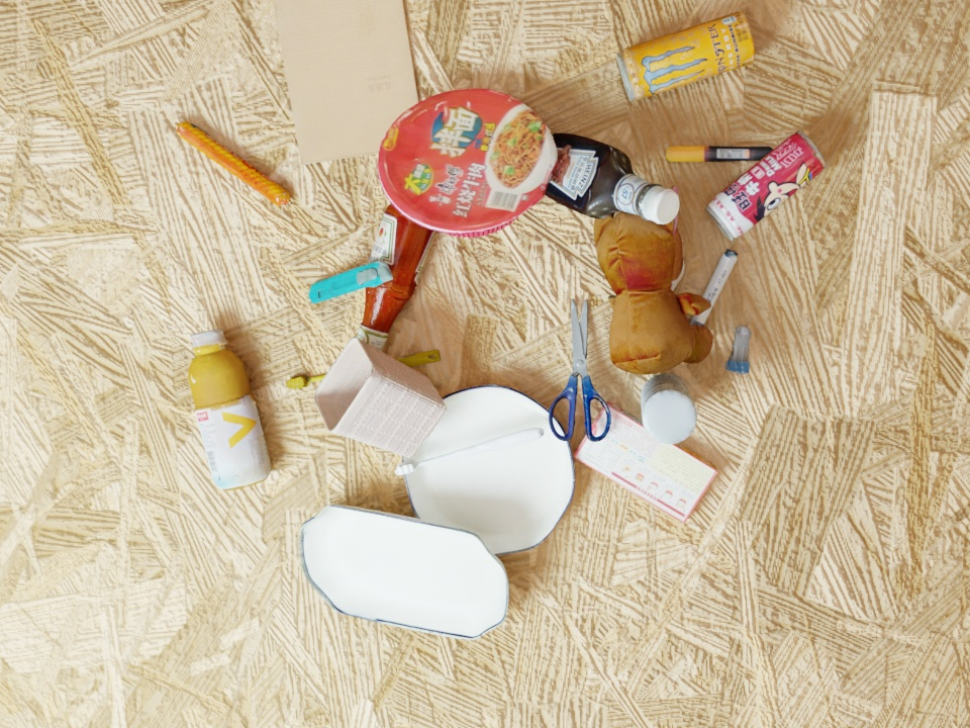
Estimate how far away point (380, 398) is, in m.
1.003
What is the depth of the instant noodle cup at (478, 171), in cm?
102.7
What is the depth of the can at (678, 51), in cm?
102.8
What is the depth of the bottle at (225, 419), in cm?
110.3
